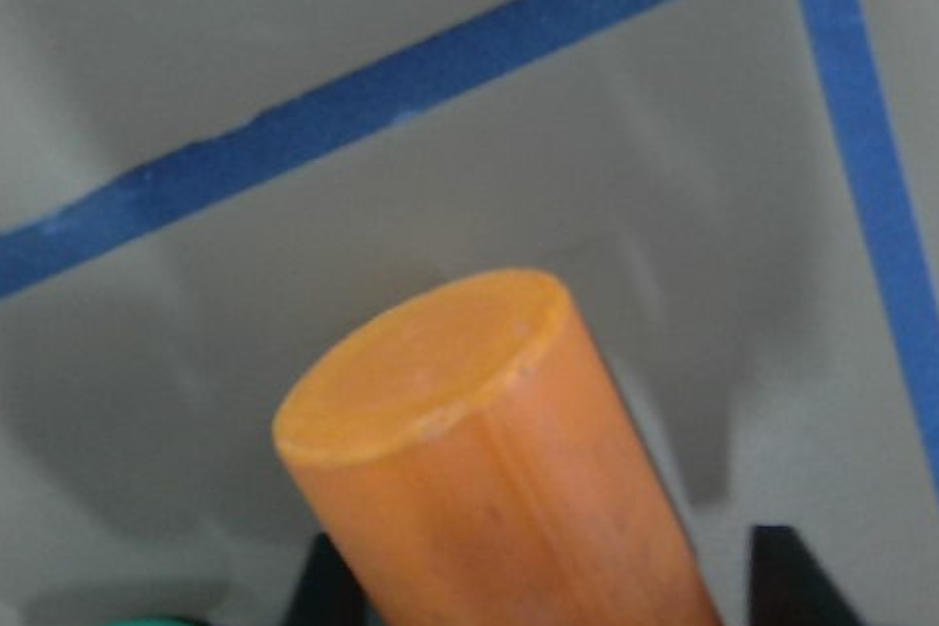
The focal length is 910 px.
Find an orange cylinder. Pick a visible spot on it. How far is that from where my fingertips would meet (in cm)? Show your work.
Where the fingertips would meet: at (551, 571), depth ≈ 16.0 cm
Orange cylinder: at (460, 443), depth ≈ 10.8 cm
Ahead = object depth - fingertip depth = 10.8 - 16.0 = -5.2 cm
Right of the fingertips ≈ -1.5 cm
Down from the fingertips ≈ -3.4 cm
Distance = √(ahead² + right² + down²) = √((-5.2)² + (-1.5)² + (-3.4)²) = 6.4 cm
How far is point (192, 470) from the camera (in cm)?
15.3
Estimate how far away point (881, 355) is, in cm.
16.8
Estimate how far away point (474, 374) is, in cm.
11.3
